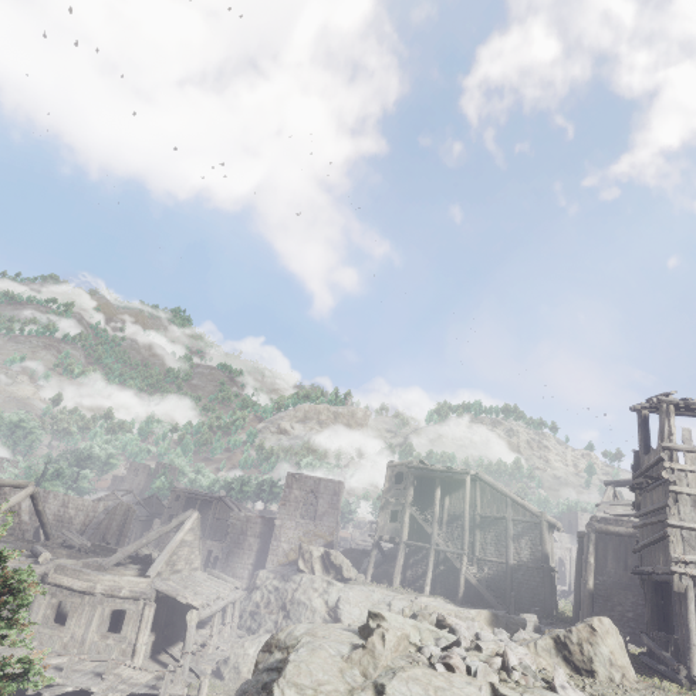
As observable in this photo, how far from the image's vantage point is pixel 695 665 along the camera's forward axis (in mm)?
12230

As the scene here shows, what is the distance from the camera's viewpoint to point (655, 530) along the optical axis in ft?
49.7

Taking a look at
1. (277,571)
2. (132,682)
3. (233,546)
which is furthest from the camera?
(233,546)

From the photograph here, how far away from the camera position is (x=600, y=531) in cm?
2365

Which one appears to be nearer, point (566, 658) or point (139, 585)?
point (566, 658)

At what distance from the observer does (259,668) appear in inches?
457

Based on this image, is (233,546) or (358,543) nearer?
(233,546)

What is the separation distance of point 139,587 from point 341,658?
49.4 feet

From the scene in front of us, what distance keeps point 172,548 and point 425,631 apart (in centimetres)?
1581

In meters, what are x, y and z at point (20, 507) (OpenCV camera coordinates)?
(-24.77, 12.18, 37.02)

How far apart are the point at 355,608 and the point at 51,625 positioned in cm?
1566

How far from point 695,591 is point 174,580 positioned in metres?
21.8

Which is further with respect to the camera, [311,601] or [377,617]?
[311,601]

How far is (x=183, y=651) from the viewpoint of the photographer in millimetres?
20365

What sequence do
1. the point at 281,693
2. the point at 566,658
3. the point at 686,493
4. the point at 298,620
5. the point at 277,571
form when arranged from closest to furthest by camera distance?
1. the point at 281,693
2. the point at 566,658
3. the point at 686,493
4. the point at 298,620
5. the point at 277,571

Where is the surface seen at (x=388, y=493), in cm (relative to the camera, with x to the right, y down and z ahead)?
(340, 1157, 3653)

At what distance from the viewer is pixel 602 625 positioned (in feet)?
39.8

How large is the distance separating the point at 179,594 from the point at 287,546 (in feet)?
85.6

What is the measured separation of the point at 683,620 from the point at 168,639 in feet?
74.8

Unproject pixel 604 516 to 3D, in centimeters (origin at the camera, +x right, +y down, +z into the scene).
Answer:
(1403, 917, 2432)

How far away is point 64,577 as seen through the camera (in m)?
21.5

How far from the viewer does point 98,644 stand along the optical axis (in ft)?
67.1

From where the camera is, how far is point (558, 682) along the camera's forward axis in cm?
958
